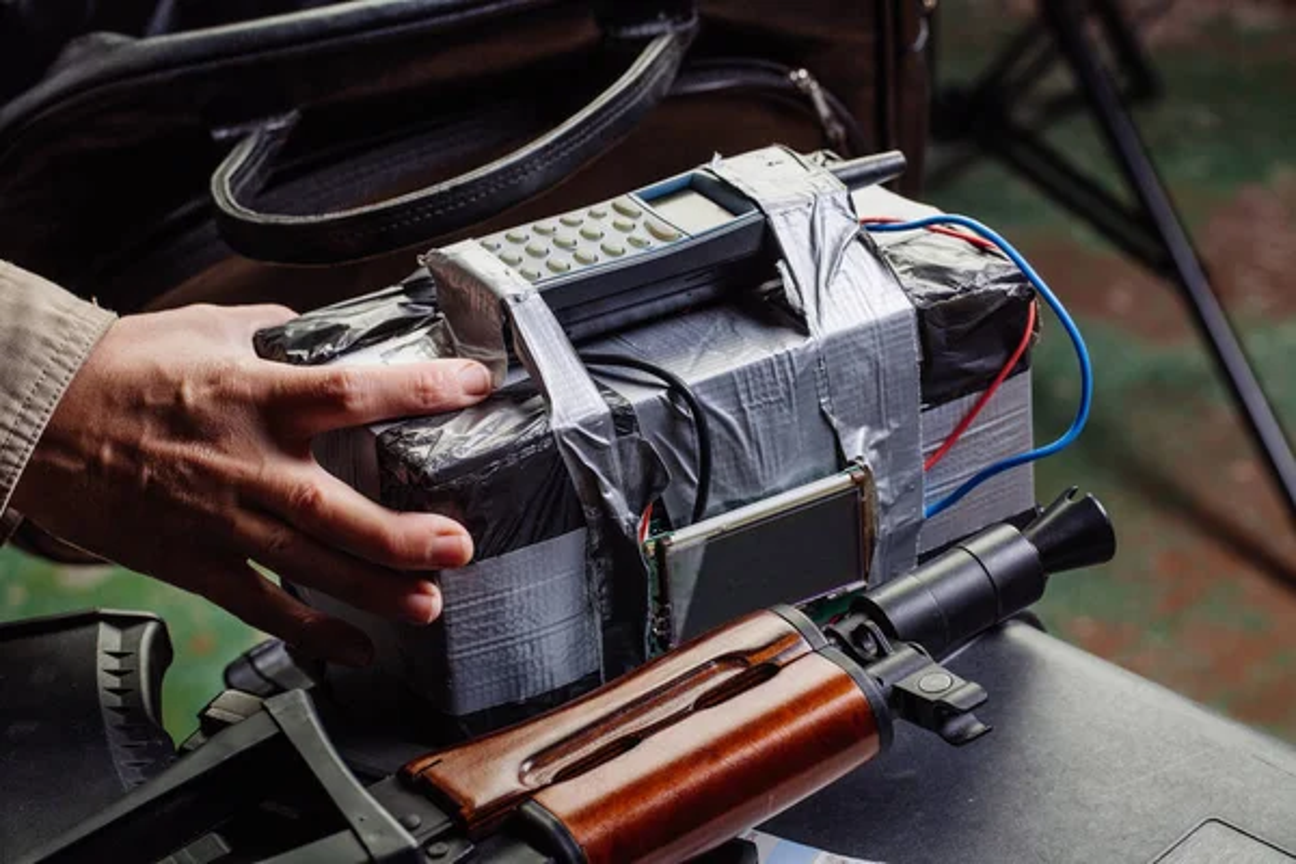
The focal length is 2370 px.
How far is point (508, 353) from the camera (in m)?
0.855
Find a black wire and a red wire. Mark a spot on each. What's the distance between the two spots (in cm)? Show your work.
Black wire: pixel (692, 411), depth ≈ 84.8 cm
Red wire: pixel (986, 394), depth ≈ 92.6 cm
Offset in the image plane ≈ 11.6 cm
Depth offset = 92.6 − 84.8 = 7.8 cm
Distance = √(offset in the image plane² + depth offset²) = √(11.6² + 7.8²) = 14.0 cm
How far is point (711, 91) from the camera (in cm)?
113.8
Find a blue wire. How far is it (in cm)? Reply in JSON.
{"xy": [1065, 325], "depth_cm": 91.8}
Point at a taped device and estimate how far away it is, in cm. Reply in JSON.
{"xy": [627, 446], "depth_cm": 84.0}
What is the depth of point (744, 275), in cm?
90.6
